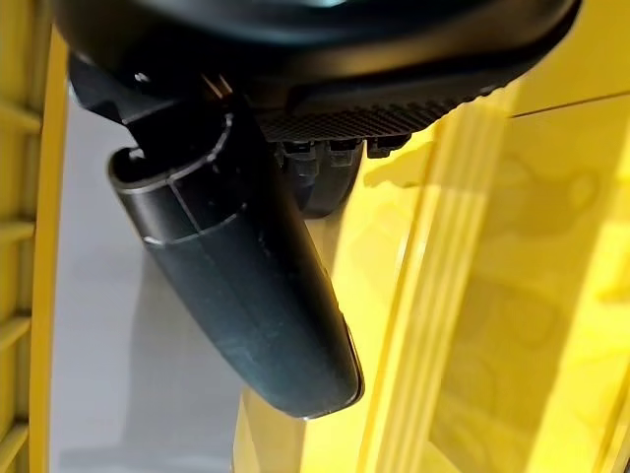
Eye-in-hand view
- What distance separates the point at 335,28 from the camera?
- 0.042m
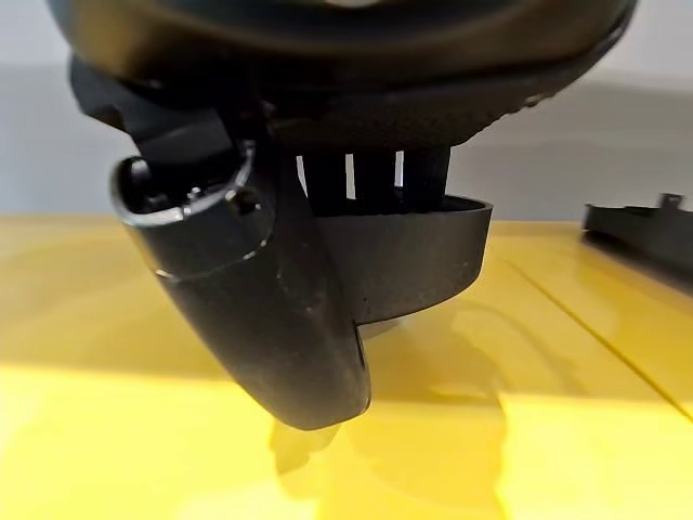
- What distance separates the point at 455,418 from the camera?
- 0.127m
